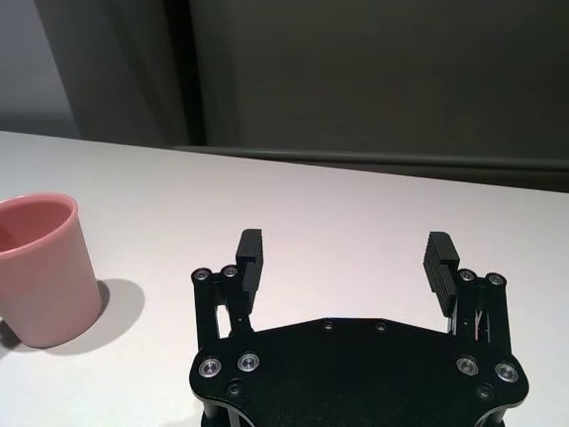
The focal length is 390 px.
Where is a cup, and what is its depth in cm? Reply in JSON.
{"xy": [40, 268], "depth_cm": 22.7}
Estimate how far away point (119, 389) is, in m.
0.233
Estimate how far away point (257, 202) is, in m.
0.414
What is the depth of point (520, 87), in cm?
84.9
